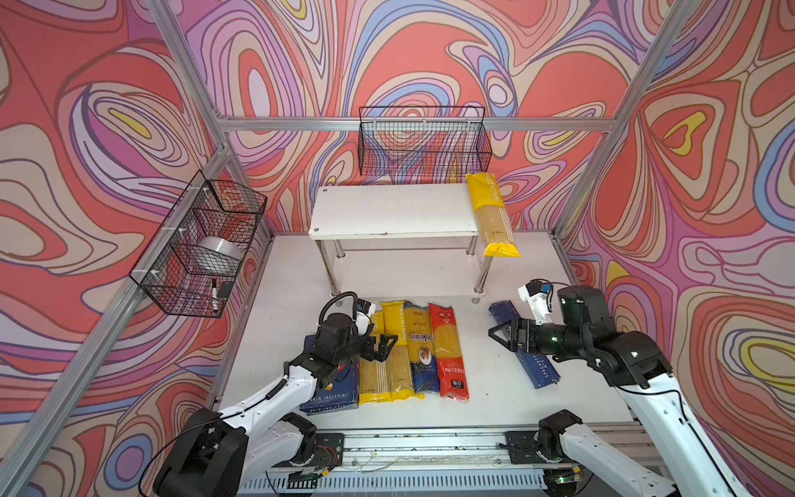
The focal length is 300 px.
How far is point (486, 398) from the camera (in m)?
0.833
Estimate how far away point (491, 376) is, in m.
0.867
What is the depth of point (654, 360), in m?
0.446
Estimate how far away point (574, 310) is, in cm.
51.7
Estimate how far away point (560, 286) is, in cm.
108.3
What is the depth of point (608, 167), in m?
0.994
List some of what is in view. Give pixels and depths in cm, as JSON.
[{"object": "blue Ankara spaghetti bag", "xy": [422, 338], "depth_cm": 91.3}, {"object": "blue Barilla rigatoni box", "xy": [342, 392], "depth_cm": 77.3}, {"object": "silver tape roll", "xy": [216, 248], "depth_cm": 74.8}, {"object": "white two-tier shelf", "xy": [435, 211], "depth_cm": 80.2}]
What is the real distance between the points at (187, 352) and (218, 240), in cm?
31.6
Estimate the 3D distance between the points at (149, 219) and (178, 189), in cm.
12.0
